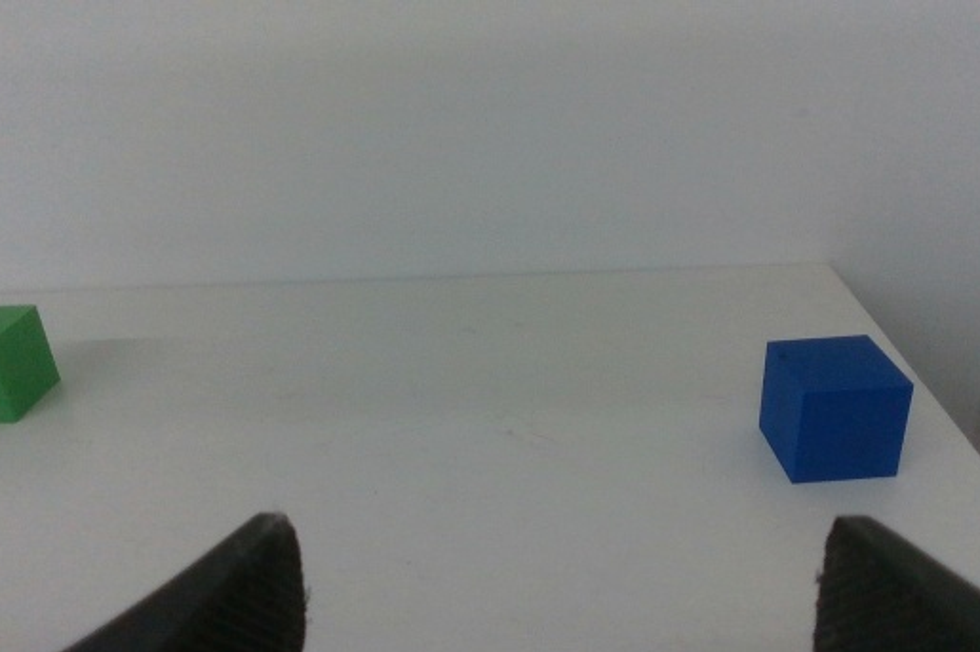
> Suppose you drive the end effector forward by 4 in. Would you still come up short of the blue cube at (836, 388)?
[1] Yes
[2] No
1
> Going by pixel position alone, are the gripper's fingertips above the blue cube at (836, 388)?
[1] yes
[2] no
2
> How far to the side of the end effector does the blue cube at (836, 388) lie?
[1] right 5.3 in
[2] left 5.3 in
1
